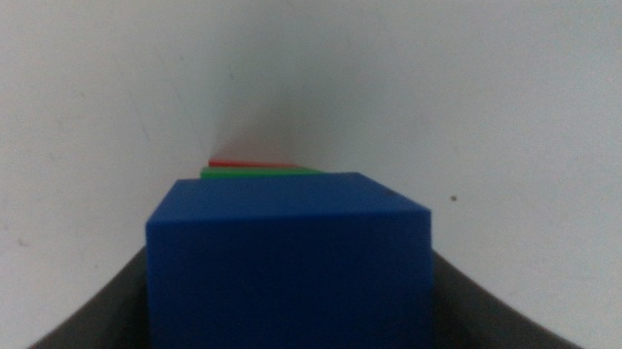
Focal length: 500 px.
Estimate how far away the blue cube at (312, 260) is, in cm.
9.9
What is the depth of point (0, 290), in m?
0.276
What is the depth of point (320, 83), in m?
0.295
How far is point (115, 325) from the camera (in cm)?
8.3
